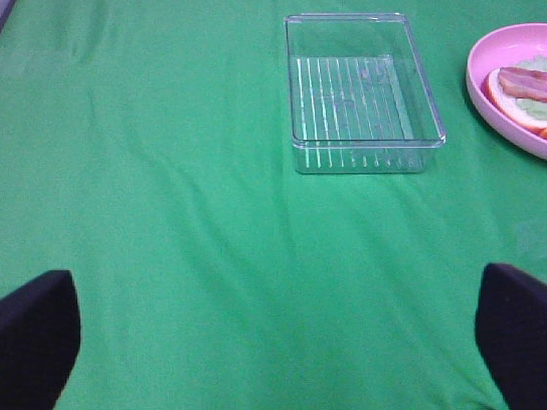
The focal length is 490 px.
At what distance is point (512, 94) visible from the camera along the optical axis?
488 mm

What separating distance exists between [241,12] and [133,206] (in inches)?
12.15

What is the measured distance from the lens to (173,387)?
34.7cm

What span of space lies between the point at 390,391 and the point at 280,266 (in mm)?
119

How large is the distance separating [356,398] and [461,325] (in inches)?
3.86

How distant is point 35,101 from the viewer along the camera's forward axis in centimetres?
50.4

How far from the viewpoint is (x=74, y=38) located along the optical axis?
566mm

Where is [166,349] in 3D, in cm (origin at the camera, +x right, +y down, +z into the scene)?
(-7.6, 10.2, 36.1)

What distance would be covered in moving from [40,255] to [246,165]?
187 millimetres

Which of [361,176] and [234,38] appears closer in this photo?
[361,176]

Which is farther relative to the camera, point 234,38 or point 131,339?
point 234,38

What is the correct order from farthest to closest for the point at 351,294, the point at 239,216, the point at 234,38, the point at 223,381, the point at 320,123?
the point at 234,38 > the point at 320,123 > the point at 239,216 > the point at 351,294 > the point at 223,381

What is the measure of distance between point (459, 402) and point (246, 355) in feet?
0.480

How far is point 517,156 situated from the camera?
0.476m

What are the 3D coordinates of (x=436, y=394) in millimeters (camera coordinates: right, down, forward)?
(111, 128, 348)

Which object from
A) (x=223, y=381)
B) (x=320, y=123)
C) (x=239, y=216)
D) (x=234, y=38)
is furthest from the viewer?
(x=234, y=38)

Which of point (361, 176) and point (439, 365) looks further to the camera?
point (361, 176)

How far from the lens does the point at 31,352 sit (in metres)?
0.101

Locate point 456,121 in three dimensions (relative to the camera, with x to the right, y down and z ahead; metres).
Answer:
(0.186, -0.086, 0.502)

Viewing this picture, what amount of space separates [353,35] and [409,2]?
4.99 inches

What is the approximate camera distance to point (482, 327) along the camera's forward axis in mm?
122

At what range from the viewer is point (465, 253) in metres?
0.412

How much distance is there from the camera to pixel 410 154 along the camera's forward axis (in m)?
0.453
